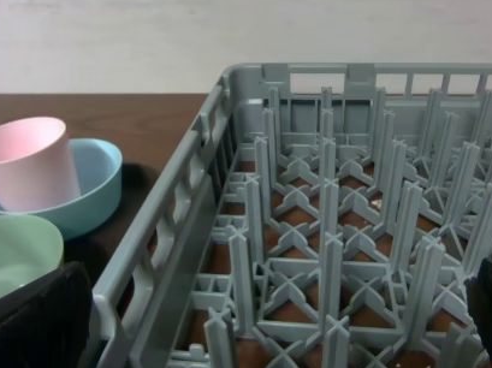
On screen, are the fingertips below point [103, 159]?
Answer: Yes.
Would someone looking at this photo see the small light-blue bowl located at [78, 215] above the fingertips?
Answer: Yes.
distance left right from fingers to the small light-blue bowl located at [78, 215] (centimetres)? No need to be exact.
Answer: About 17 centimetres left, I think.
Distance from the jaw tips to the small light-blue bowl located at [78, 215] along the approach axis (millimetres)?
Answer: Roughly 208 millimetres ahead of the tips.
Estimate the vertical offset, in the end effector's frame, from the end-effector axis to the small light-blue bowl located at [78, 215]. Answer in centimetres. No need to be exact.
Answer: Go 12 centimetres down.
